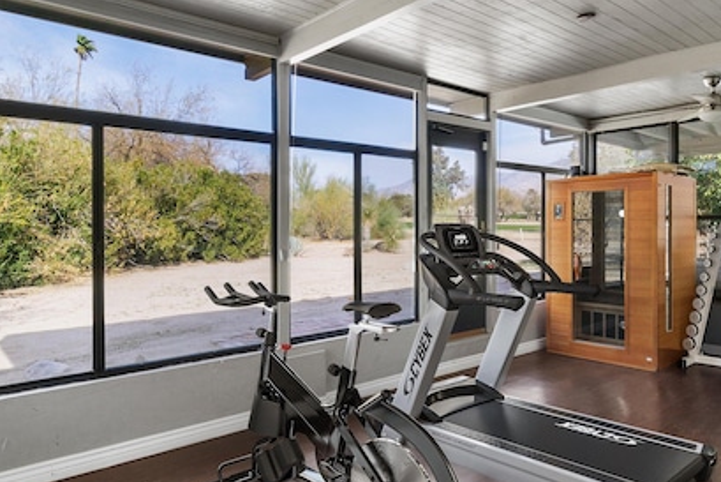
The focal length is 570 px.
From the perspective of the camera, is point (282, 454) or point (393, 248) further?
point (393, 248)

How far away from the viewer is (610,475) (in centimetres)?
287

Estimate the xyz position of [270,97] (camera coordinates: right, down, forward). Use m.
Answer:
(-0.69, -1.11, 4.49)

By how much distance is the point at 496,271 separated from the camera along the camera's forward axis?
3105 millimetres

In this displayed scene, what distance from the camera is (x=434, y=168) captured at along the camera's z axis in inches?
225

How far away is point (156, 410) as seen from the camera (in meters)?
3.80

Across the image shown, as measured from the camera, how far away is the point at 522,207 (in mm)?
6743

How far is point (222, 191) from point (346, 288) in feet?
4.58

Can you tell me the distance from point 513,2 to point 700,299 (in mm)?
4045

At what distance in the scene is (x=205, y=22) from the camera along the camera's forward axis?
4051mm

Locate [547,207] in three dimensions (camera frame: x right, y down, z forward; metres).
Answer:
(2.26, -0.40, 6.80)

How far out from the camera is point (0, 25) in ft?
11.1

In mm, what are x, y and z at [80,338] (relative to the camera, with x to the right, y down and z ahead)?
(-1746, 609, 3656)

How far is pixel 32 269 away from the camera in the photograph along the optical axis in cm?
349

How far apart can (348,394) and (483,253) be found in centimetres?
111

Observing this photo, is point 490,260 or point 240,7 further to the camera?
point 240,7

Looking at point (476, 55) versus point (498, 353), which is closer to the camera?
point (498, 353)

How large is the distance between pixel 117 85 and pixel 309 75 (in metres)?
1.53

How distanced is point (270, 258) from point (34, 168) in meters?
1.68

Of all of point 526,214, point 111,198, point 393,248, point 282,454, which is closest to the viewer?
point 282,454

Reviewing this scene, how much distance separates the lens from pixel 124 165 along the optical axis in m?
3.82

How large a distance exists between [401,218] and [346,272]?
82 cm

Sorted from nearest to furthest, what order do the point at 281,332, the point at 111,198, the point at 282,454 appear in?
the point at 282,454 → the point at 111,198 → the point at 281,332
